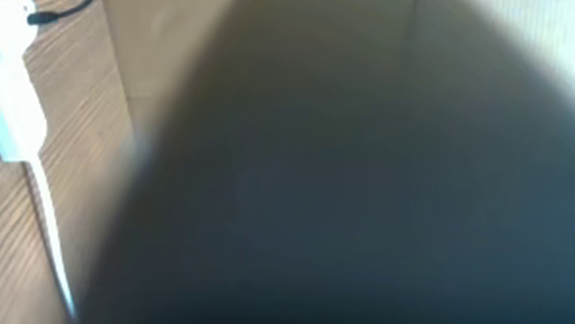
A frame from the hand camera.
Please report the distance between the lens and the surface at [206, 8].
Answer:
84.8 cm.
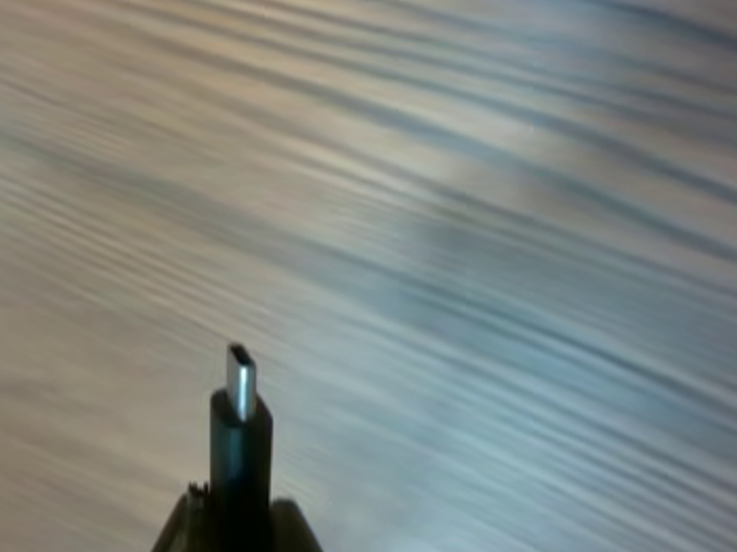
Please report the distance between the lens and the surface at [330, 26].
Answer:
14.0 cm.
